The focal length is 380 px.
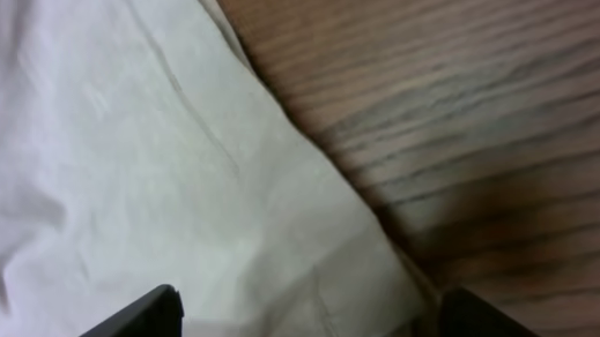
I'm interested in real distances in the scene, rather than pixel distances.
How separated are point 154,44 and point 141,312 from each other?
129 mm

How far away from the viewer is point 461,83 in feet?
0.41

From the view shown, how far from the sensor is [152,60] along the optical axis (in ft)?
0.55

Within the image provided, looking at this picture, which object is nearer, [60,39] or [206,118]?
[206,118]

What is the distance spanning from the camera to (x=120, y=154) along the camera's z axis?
0.555ft

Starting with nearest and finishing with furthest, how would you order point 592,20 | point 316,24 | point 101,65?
point 592,20 < point 316,24 < point 101,65

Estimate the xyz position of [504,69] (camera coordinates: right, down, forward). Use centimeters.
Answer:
(6.8, -3.3, 12.2)

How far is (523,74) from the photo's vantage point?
0.12 m

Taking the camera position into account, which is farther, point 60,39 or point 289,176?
point 60,39

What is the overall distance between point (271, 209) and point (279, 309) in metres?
0.04

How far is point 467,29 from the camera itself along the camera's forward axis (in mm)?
126

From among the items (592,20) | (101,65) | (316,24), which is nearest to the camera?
(592,20)

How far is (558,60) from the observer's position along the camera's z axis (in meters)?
0.12

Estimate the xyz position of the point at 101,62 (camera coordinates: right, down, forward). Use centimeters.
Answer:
(-9.2, -4.9, 17.5)

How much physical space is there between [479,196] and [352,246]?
46 mm

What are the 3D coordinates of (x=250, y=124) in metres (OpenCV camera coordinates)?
(-0.020, -0.018, 0.152)

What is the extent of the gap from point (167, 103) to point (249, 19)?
50 millimetres

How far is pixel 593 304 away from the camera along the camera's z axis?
112mm

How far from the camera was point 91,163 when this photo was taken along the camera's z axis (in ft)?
0.57

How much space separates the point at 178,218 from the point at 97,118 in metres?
0.06

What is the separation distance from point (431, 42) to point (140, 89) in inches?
4.84

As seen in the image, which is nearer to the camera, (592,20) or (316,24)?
(592,20)

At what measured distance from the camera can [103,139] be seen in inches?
6.79
